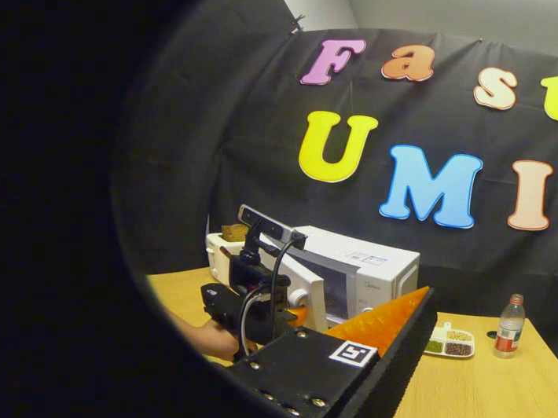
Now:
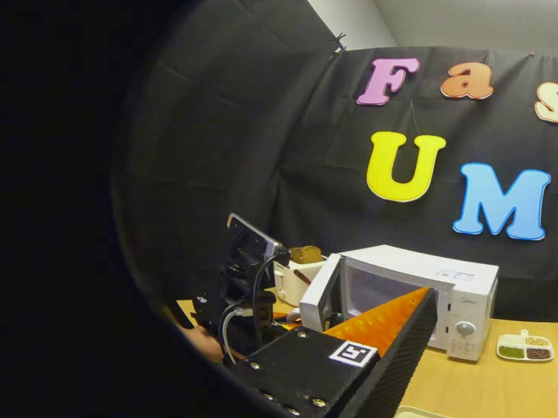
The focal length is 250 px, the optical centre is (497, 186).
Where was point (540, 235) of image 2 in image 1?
[469, 223]
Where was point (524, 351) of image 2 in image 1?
[443, 345]
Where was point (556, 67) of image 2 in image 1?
[503, 54]
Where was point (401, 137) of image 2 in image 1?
[336, 117]
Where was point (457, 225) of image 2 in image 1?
[383, 209]
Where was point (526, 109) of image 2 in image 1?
[465, 93]
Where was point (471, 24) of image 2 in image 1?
[434, 10]
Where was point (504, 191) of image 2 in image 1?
[433, 175]
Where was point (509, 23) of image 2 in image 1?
[471, 11]
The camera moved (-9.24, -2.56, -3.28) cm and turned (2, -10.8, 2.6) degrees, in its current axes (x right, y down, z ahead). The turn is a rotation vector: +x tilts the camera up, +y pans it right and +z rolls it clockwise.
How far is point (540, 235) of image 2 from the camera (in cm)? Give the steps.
In image 1: (469, 223)
Lens distortion: too large to triangulate
Depth by eye ≈ 91.8 cm
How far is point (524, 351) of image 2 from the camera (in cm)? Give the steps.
In image 1: (443, 345)
Lens distortion: too large to triangulate
Depth by eye ≈ 53.1 cm
